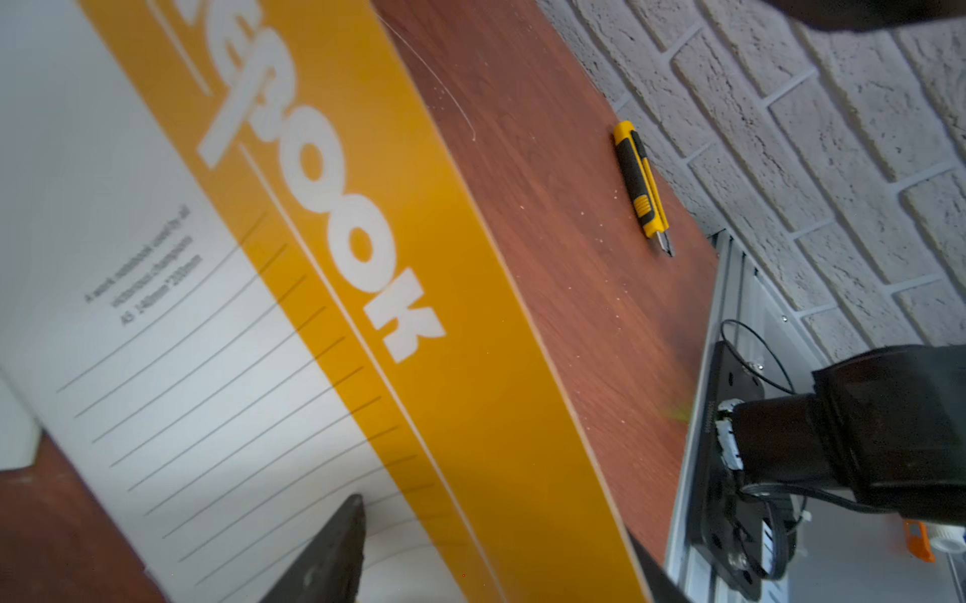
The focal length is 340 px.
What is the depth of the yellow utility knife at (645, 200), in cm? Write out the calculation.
Actual size ≈ 13.9 cm
Endpoints: (621, 122), (660, 250)
Size in pixels = sqrt((660 - 621)^2 + (250 - 122)^2) = 134 px
Depth = focal length * actual size / size in pixels = 340 * 13.9 / 134 = 35.3 cm
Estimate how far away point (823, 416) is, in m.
0.224
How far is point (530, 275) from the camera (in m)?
0.234
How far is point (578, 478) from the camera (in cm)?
6.4
